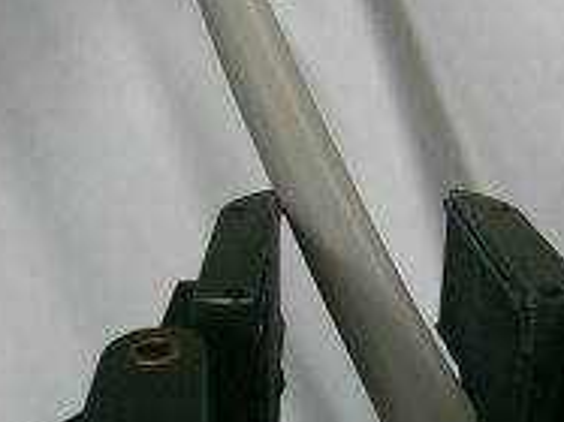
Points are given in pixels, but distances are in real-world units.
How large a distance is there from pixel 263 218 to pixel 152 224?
100 mm

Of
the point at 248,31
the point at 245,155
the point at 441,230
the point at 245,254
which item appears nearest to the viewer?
the point at 245,254

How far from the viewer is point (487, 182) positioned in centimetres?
18.1

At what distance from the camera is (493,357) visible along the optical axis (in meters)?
0.084

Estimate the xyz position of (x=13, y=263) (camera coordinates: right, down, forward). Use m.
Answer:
(-0.080, 0.016, 0.198)

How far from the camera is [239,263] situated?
8.6 centimetres

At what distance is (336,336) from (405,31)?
0.101 meters

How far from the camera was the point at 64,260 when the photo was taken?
0.640ft

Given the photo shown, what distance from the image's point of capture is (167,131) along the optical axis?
0.685 ft

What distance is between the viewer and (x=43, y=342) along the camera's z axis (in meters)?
0.185

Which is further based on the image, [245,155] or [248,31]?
[245,155]

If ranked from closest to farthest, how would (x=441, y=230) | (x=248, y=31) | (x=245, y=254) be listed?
(x=245, y=254)
(x=248, y=31)
(x=441, y=230)

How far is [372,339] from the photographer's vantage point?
0.314 ft

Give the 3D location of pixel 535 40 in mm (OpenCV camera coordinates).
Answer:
(78, -53, 198)

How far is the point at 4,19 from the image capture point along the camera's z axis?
244mm

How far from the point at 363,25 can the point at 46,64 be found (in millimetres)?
111

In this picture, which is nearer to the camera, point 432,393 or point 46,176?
point 432,393

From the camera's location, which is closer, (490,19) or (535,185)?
(535,185)

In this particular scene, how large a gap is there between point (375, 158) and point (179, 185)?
0.195ft

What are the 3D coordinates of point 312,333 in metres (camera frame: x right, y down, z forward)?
(0.008, 0.032, 0.172)

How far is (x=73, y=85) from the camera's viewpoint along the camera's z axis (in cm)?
22.4

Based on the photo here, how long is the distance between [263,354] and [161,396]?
0.058ft

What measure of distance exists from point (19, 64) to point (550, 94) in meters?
0.178
